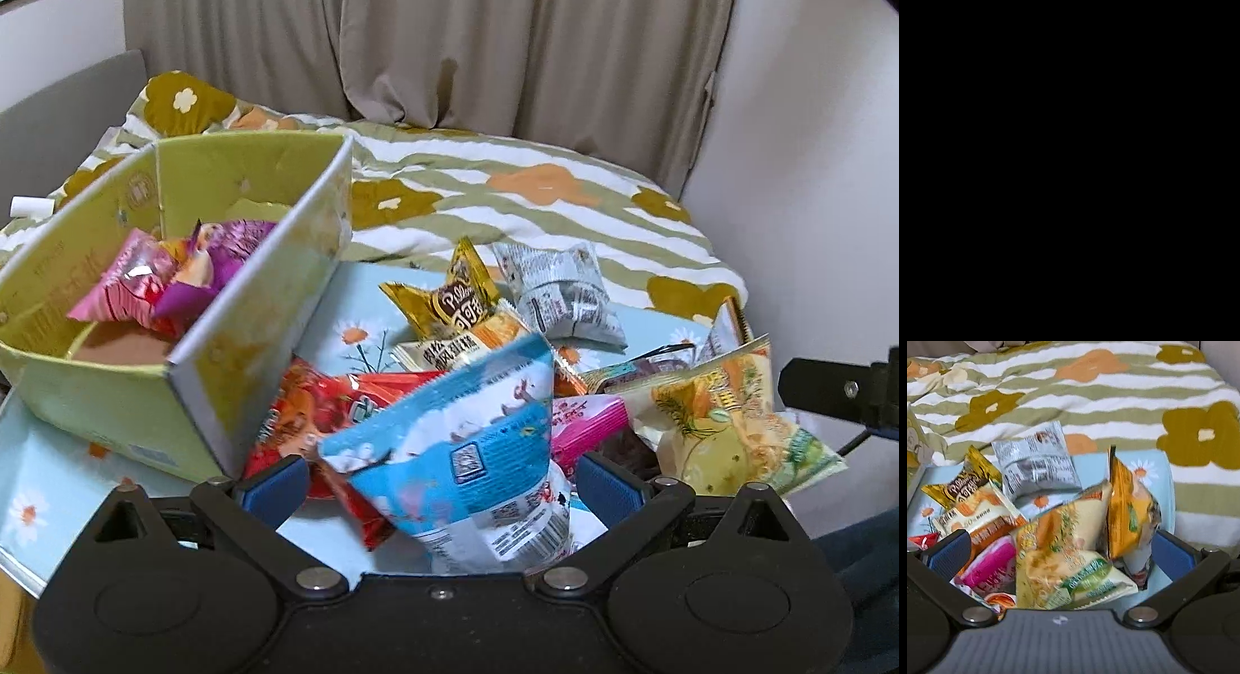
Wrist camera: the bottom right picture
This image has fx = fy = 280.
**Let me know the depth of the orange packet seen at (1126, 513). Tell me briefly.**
In this image, the depth of the orange packet seen at (1126, 513) is roughly 10.1 inches.

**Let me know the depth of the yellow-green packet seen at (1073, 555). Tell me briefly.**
In this image, the depth of the yellow-green packet seen at (1073, 555) is roughly 7.7 inches.

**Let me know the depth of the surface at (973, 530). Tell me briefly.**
In this image, the depth of the surface at (973, 530) is roughly 12.3 inches.

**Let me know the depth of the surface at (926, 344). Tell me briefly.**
In this image, the depth of the surface at (926, 344) is roughly 49.2 inches.

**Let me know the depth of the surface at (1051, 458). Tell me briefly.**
In this image, the depth of the surface at (1051, 458) is roughly 15.1 inches.

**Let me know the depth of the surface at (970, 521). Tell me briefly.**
In this image, the depth of the surface at (970, 521) is roughly 12.6 inches.

